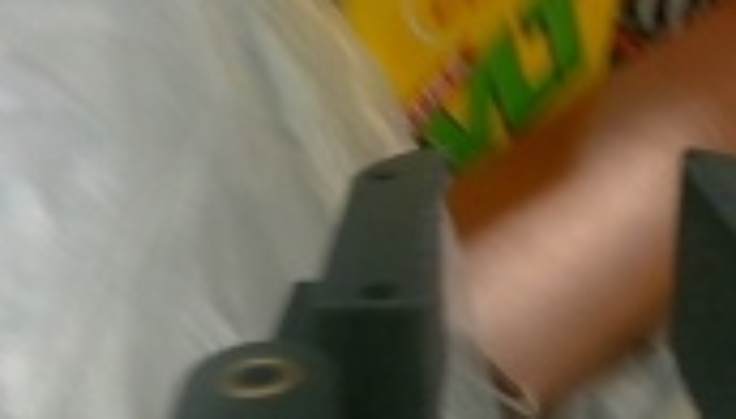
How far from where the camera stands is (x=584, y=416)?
16.1 cm

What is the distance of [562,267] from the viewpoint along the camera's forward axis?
0.562 ft

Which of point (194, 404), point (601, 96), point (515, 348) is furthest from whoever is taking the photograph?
point (601, 96)

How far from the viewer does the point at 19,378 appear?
0.722ft

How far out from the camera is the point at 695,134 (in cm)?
19.2

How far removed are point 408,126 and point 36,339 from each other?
10.2 cm

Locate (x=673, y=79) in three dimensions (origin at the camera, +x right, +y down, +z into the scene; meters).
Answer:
(0.069, -0.030, 0.204)

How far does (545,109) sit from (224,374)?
147mm

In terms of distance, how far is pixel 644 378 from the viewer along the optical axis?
166 mm

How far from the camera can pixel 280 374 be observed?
0.260 ft

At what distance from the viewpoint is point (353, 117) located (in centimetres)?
17.8

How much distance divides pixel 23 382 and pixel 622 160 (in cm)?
14.2

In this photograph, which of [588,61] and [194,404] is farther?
[588,61]

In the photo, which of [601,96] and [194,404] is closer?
[194,404]

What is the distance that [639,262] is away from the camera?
171 millimetres

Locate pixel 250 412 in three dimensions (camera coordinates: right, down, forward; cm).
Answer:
(-0.9, 1.6, 7.4)

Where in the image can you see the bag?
(23,173)

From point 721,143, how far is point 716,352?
0.109 metres
